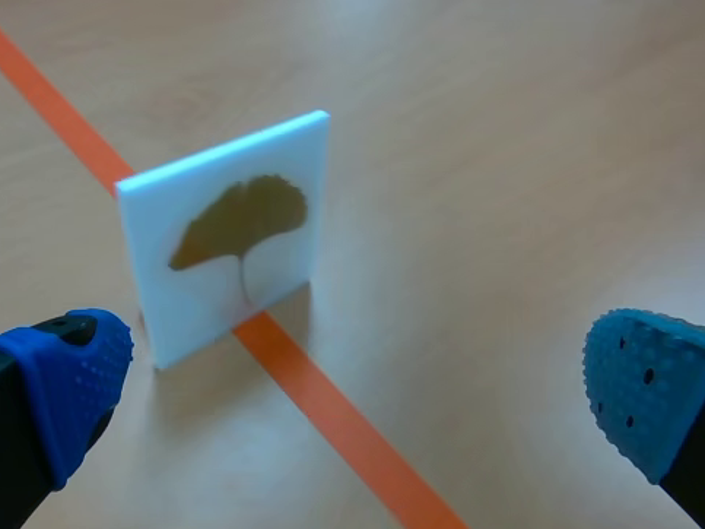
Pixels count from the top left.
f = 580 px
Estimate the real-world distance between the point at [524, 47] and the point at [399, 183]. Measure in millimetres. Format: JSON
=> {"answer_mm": 172}
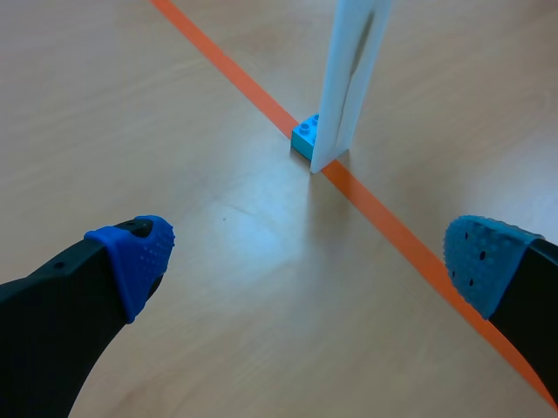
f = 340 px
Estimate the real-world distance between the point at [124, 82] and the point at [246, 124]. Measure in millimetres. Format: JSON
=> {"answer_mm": 121}
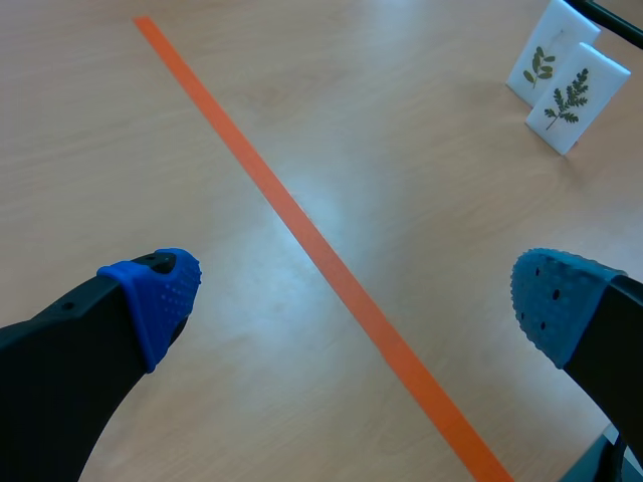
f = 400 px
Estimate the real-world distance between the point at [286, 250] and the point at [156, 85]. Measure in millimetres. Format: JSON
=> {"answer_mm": 217}
